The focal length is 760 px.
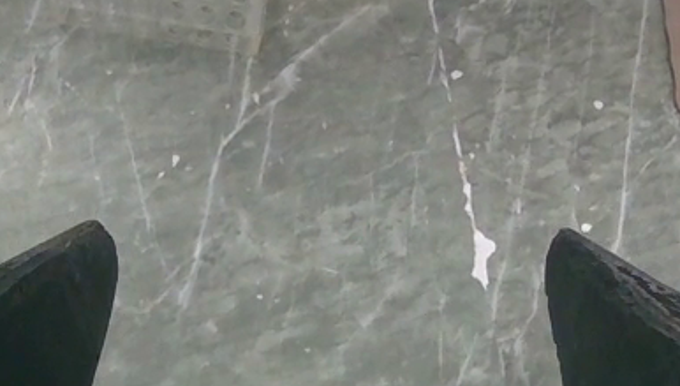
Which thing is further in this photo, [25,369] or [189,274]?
[189,274]

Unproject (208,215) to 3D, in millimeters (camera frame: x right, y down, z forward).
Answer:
(-83, 14, 487)

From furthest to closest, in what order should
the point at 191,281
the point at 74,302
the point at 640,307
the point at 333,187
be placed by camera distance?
the point at 333,187 > the point at 191,281 > the point at 74,302 > the point at 640,307

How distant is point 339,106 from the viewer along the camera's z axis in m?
0.52

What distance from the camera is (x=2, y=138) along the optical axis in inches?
18.58

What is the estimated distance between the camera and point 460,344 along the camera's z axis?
0.50 m

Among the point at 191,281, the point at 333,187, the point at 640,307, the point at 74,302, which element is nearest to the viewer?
the point at 640,307

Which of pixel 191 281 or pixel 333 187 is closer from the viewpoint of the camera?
pixel 191 281

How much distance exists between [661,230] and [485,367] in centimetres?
17.0

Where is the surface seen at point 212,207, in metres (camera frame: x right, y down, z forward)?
(-0.081, 0.008, 0.489)

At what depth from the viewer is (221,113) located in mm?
502

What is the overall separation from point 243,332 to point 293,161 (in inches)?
4.49

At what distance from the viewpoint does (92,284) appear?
0.451 feet

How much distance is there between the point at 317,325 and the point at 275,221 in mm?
71

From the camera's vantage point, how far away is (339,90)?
522 mm

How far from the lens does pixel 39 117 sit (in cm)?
47.9

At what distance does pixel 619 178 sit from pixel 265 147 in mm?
258

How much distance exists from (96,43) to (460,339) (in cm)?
30.7

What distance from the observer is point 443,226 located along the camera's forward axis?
0.52 metres

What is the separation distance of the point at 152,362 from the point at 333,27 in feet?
0.83

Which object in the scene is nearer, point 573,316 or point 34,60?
point 573,316

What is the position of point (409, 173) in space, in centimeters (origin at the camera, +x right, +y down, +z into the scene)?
(4.8, -1.4, 51.9)

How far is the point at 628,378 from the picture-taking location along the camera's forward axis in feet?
0.34
